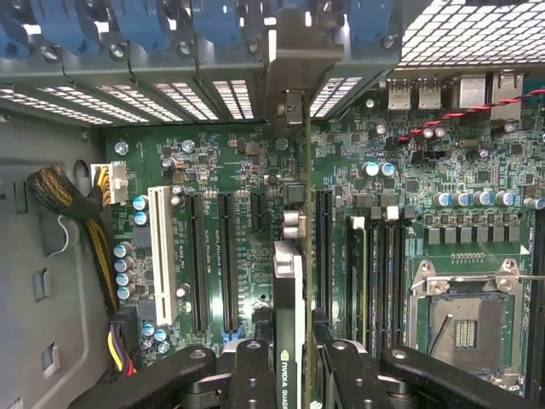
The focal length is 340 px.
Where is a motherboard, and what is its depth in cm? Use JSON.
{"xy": [422, 234], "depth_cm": 21.8}
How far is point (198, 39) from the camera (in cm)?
9.9
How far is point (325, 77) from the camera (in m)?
0.11
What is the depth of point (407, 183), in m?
0.21
